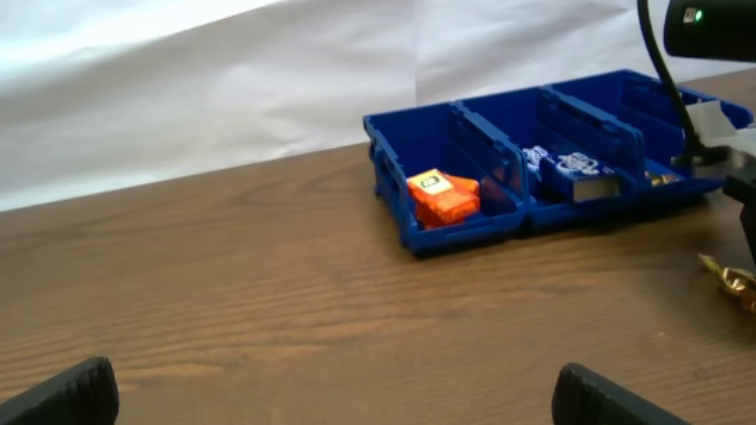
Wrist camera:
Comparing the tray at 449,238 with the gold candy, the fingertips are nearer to the tray.
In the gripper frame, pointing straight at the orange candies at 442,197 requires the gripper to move down.
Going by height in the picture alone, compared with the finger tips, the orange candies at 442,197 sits higher.
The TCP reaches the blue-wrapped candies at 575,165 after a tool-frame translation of 19.5 cm to the right, 5.6 cm down and 31.1 cm forward.
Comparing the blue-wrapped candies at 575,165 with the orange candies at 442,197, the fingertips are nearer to the orange candies.
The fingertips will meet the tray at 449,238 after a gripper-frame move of 8.6 cm to the right, 10.7 cm down and 26.7 cm forward.
